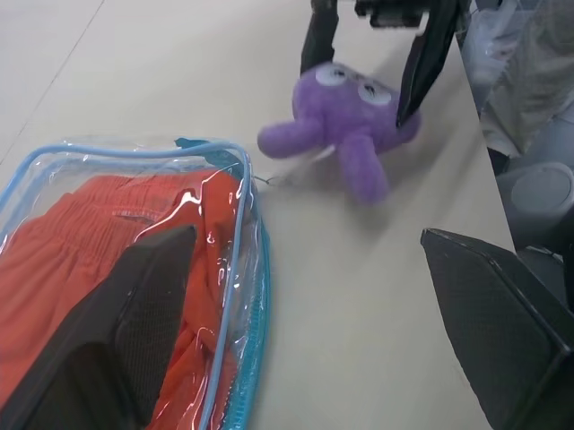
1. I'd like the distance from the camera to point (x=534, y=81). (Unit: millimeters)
It's 844 millimeters away.
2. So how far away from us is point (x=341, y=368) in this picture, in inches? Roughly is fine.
About 7 inches.
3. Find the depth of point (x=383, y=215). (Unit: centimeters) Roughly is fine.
It's 22 centimeters away.
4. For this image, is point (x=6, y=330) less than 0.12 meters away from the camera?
Nope
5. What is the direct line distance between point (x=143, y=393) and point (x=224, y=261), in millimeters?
Approximately 135 millimeters.
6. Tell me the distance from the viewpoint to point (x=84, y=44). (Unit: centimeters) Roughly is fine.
About 39 centimeters.
